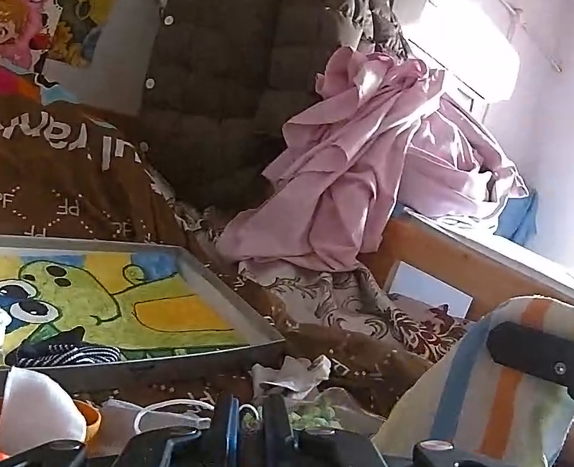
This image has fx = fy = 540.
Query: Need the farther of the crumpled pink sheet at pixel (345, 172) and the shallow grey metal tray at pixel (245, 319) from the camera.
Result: the crumpled pink sheet
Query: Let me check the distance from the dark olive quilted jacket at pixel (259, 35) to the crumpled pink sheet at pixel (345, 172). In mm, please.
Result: 370 mm
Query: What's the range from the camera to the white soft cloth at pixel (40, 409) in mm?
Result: 322 mm
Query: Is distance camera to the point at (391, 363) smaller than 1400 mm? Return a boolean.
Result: true
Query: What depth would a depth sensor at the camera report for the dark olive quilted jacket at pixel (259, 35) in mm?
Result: 990 mm
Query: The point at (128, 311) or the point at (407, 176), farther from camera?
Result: the point at (407, 176)
